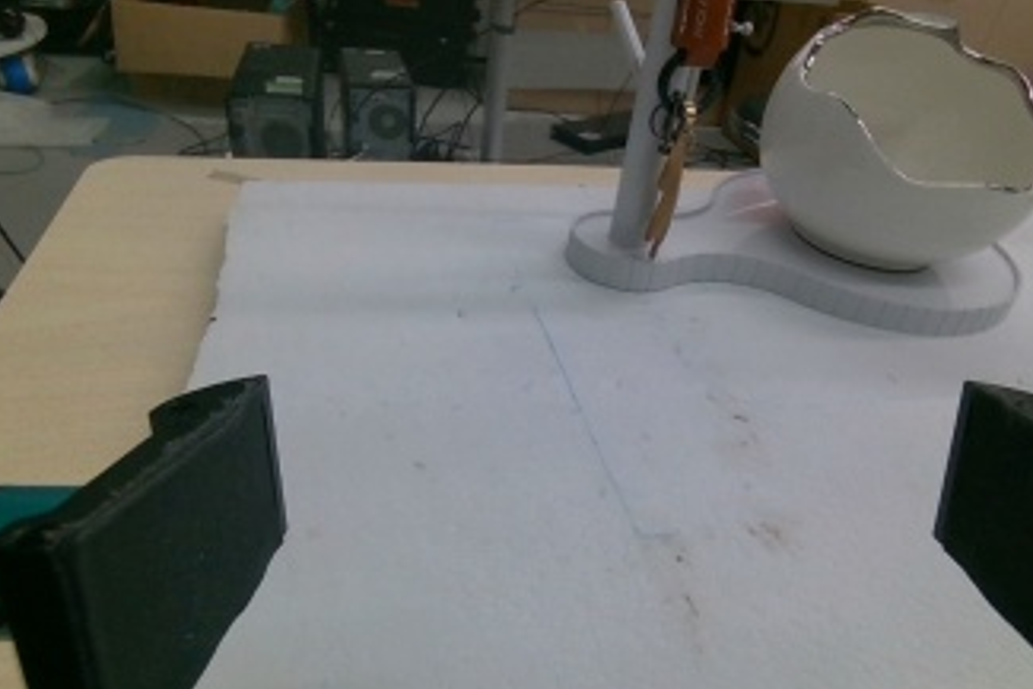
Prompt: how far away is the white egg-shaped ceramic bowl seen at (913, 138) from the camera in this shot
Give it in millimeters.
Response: 381 mm

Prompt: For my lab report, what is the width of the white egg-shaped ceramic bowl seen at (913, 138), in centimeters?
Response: 12.5 cm

